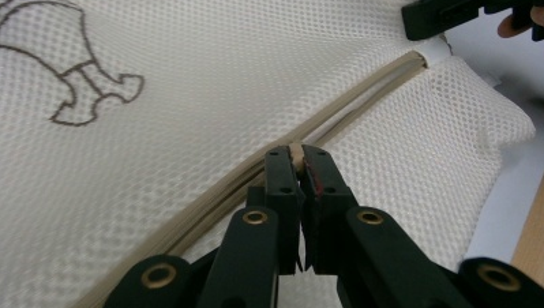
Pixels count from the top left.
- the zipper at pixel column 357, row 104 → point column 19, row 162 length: 13.9 cm.
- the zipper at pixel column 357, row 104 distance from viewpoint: 14.5 cm.
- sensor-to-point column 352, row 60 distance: 16.5 cm.
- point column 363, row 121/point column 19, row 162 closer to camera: Point column 19, row 162.
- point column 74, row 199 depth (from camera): 9.2 cm.
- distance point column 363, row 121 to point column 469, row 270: 9.3 cm.
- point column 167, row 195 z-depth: 9.3 cm.
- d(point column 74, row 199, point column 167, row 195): 3.0 cm.
